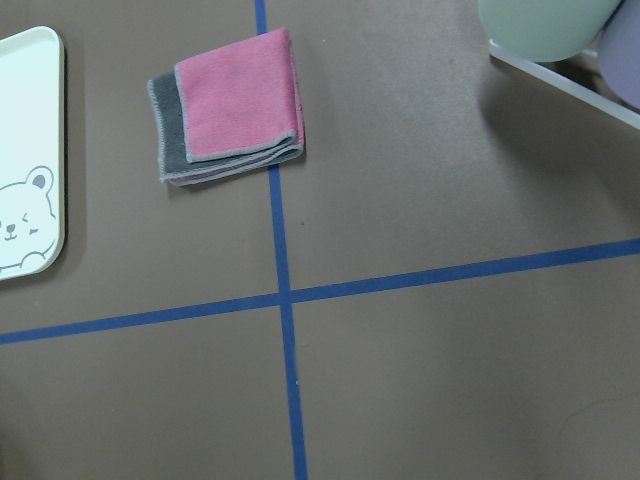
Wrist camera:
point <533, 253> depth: 12.5 inches
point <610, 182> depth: 12.3 inches
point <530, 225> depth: 12.6 inches
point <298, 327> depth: 14.0 inches
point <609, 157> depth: 12.4 inches
